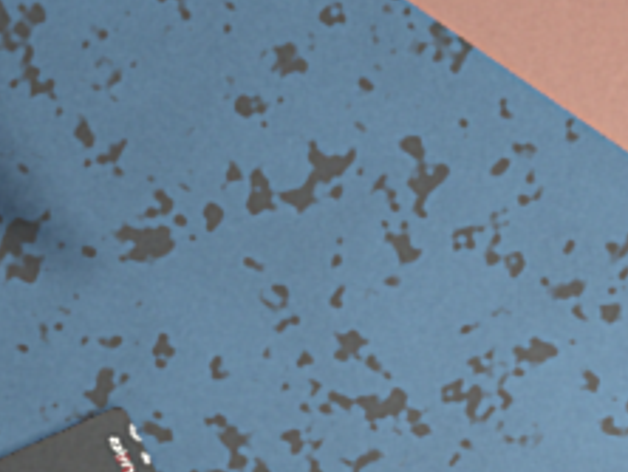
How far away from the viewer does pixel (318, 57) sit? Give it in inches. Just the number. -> 8.5
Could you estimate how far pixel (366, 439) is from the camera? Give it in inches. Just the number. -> 9.4
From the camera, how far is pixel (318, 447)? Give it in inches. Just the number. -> 9.3
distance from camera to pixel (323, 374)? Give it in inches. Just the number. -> 9.1
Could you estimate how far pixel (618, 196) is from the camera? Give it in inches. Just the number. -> 9.5
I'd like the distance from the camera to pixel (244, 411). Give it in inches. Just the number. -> 9.0
